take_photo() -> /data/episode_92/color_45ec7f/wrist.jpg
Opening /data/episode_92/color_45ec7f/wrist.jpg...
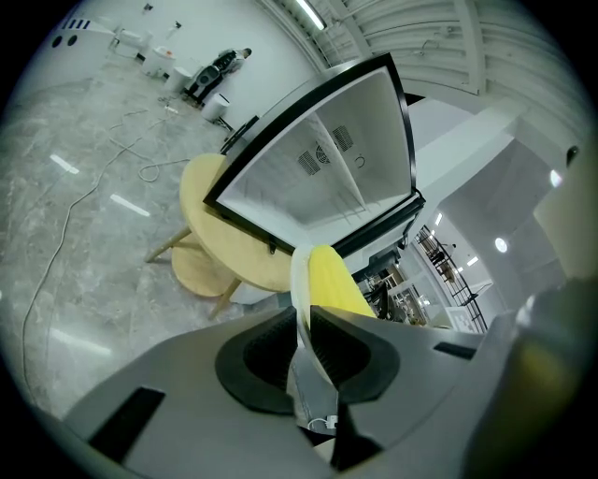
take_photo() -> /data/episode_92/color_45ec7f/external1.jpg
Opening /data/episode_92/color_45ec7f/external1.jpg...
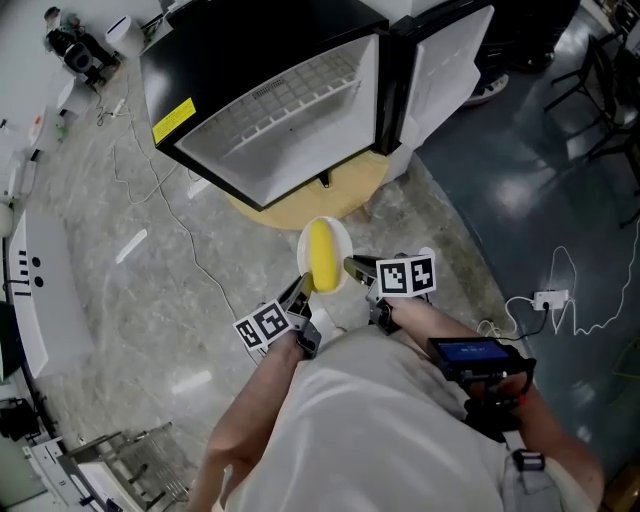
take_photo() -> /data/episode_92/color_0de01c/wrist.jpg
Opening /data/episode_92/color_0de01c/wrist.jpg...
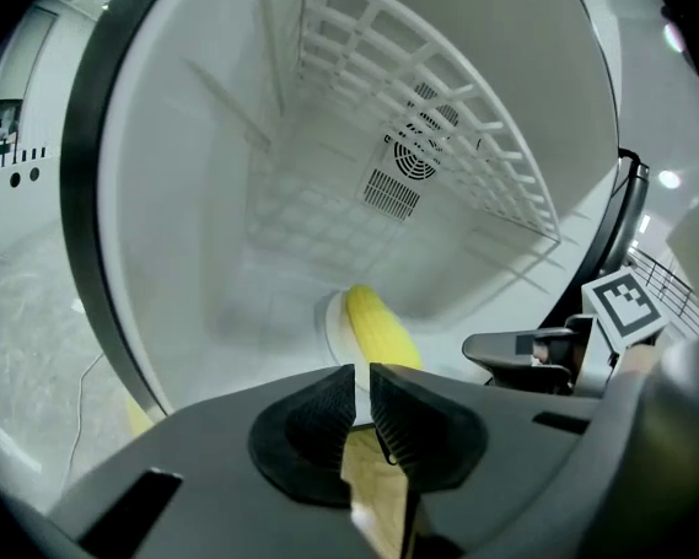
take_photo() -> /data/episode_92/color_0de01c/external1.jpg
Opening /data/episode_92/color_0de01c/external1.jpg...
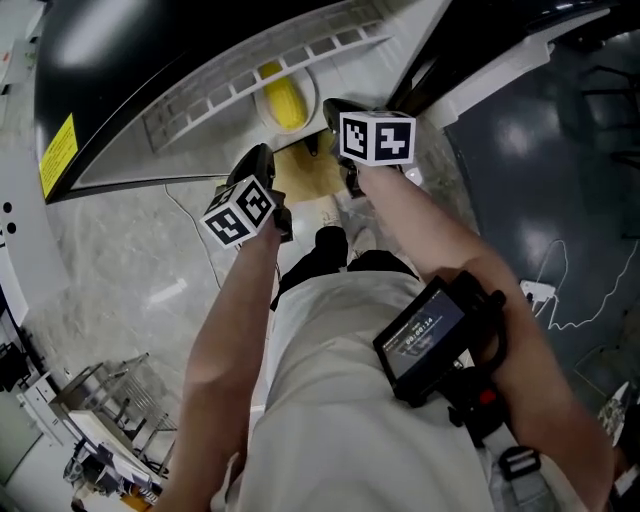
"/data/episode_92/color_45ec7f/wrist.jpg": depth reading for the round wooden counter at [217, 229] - 296 mm
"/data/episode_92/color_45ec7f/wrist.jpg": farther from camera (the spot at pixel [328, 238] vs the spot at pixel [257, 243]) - the spot at pixel [328, 238]
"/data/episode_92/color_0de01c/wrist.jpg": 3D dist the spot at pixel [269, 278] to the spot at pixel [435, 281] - 294 mm
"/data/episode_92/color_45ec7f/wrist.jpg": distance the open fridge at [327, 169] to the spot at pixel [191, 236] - 738 mm
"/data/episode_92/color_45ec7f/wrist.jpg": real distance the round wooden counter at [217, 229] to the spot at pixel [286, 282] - 236 mm
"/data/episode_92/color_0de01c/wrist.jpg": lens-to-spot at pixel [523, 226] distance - 229 mm
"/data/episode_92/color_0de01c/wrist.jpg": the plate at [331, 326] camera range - 196 mm
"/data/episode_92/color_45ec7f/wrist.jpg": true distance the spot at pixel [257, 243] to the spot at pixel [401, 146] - 465 mm
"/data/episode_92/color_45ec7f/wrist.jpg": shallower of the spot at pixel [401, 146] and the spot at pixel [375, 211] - the spot at pixel [401, 146]
